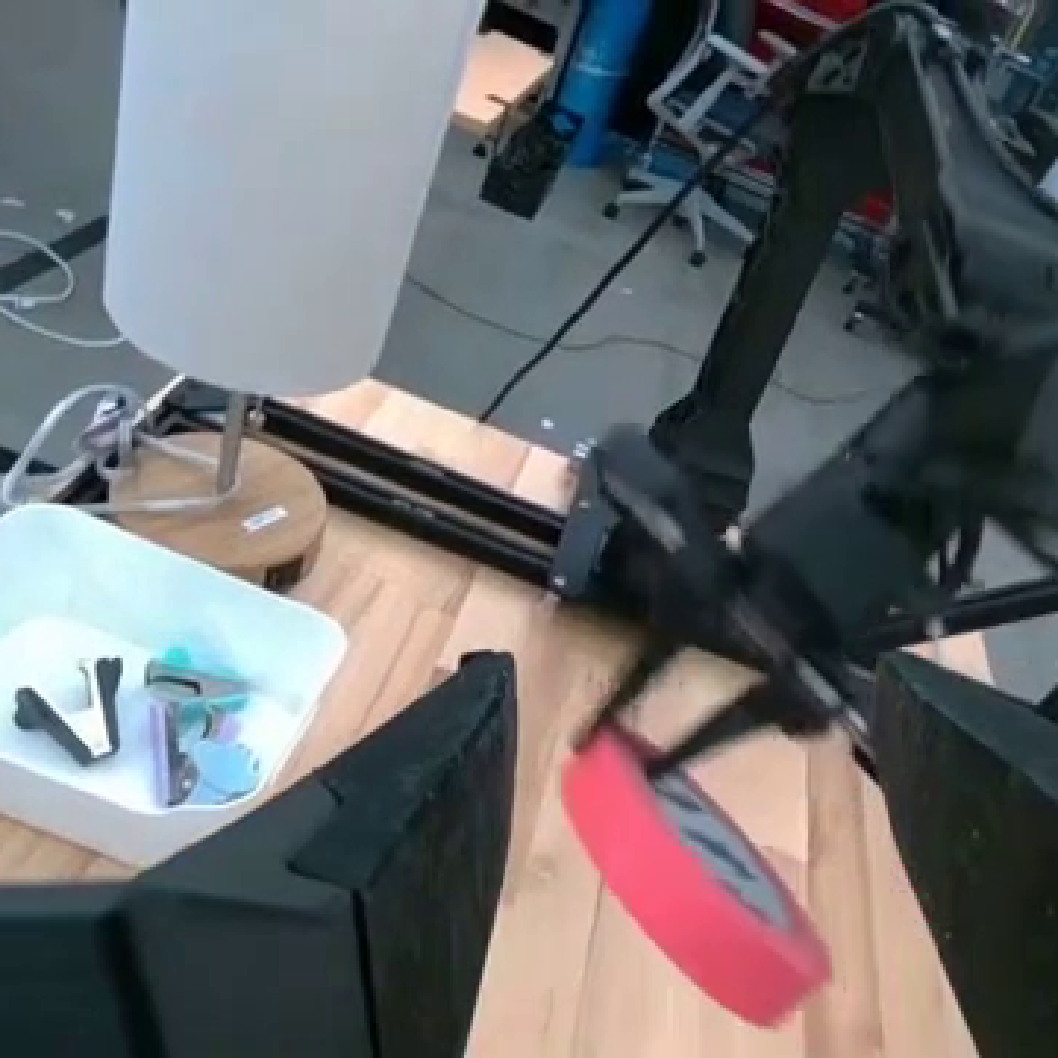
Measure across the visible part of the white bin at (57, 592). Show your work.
True span ~ 15.5 cm
Edge pixels: (24, 822), (141, 539)
Apparent span = sqrt((141 - 24)**2 + (822 - 539)**2) = 306 px
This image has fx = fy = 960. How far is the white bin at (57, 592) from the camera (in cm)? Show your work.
Distance = focal length * true span / apparent span = 960 * 15.5 / 306 = 48.6 cm
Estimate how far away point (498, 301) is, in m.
2.995
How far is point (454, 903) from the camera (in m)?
0.079
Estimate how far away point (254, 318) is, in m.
0.493
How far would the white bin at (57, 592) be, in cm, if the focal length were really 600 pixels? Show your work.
Distance = focal length * true span / apparent span = 600 * 15.5 / 306 = 30.4 cm
